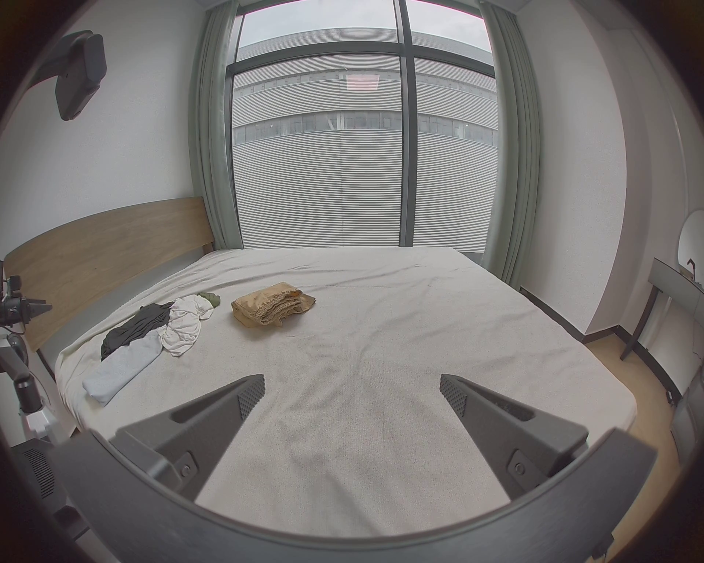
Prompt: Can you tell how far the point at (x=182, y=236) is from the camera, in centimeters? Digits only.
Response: 104.4

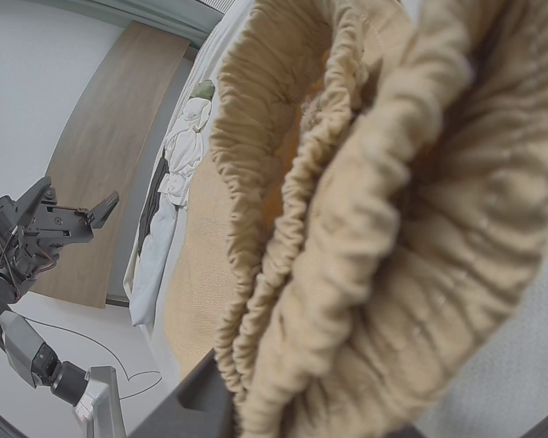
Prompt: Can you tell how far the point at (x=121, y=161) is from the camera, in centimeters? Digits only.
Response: 89.4

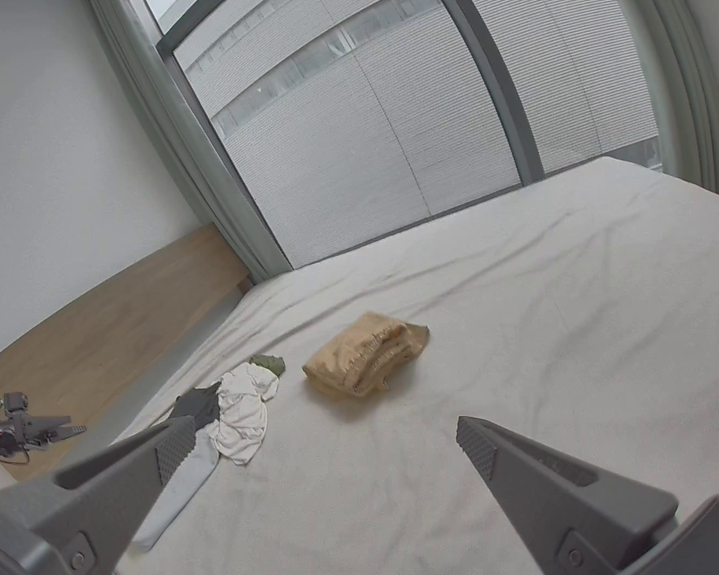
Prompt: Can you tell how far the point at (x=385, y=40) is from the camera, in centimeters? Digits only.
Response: 103.9

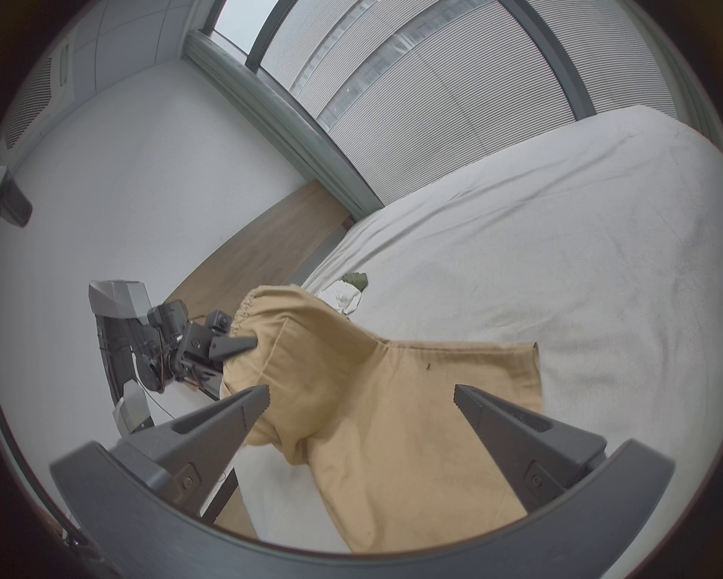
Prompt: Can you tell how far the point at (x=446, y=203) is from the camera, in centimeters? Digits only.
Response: 59.0

